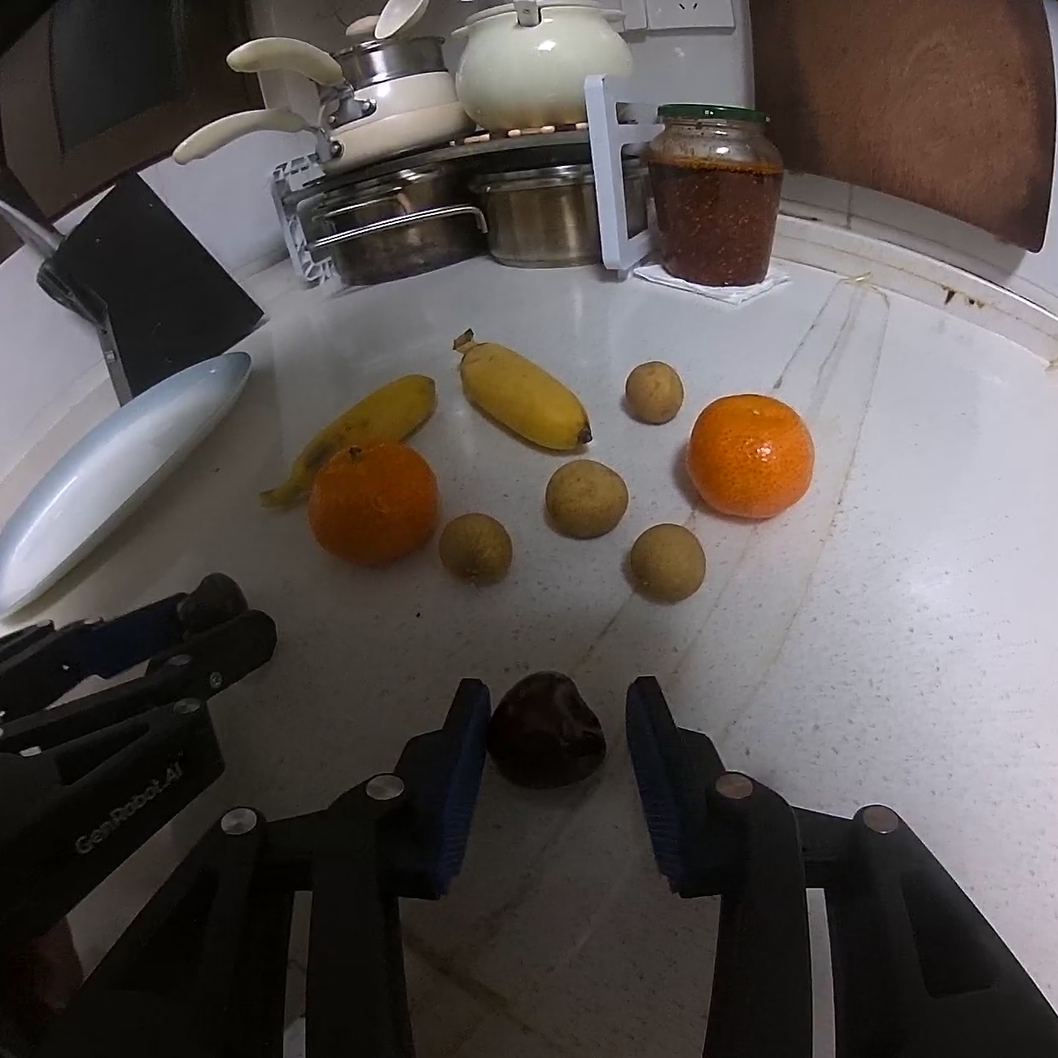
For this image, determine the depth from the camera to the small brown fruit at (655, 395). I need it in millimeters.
About 202 millimeters from the camera.
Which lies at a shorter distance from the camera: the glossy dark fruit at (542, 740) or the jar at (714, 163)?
It's the glossy dark fruit.
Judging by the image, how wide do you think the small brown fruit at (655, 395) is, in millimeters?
Something like 26 millimeters.
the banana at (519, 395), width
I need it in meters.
I'd estimate 0.030 meters.
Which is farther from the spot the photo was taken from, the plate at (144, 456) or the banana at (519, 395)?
The plate, I'd say.
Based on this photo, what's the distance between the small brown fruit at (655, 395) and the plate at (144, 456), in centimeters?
approx 35.4 centimeters
